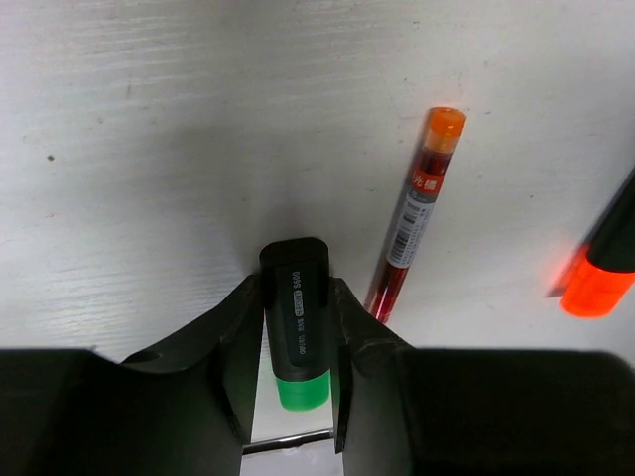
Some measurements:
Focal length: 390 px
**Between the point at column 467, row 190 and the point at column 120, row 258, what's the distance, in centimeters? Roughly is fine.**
12 cm

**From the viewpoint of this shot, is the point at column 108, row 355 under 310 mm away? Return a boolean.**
true

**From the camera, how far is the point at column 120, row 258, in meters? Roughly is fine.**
0.13 m

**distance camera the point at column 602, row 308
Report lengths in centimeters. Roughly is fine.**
18 cm

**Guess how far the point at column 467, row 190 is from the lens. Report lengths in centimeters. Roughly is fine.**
14 cm

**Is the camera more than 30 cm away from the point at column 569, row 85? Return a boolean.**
false

